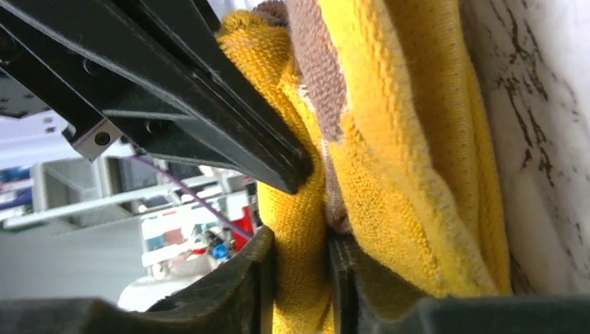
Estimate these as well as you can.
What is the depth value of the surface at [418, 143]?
The depth is 7.1 centimeters.
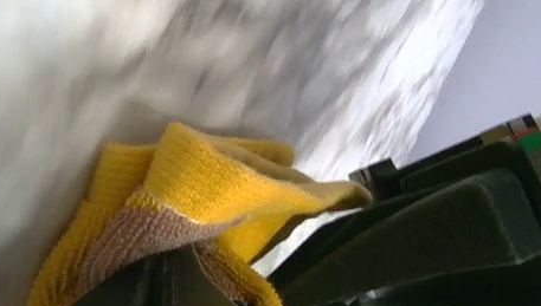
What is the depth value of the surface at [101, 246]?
The depth is 10.6 centimeters.
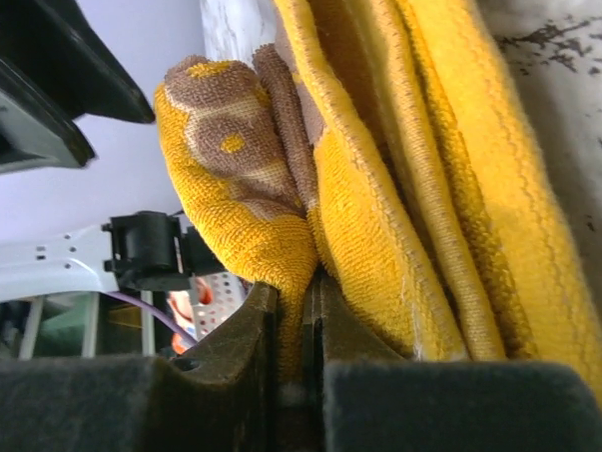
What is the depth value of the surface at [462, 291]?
The depth is 7.4 centimeters.
